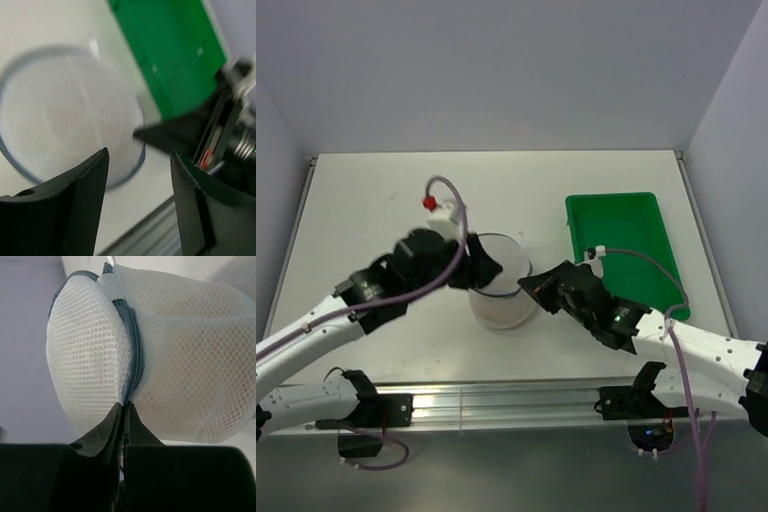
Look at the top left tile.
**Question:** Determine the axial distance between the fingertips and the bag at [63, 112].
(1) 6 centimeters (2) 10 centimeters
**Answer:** 1

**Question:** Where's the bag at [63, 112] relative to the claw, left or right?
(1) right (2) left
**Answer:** 2

